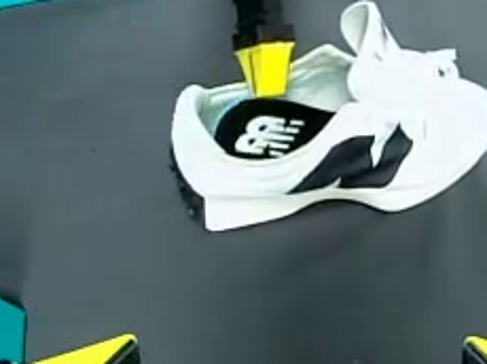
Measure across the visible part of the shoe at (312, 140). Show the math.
True span ≈ 25.7 cm
Endpoints: (187, 204), (455, 69)
Span in pixels = √((455 − 187)² + (204 − 69)²) = 300 px
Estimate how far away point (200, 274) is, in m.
0.344
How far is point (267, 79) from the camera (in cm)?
30.1
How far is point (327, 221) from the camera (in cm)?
37.5
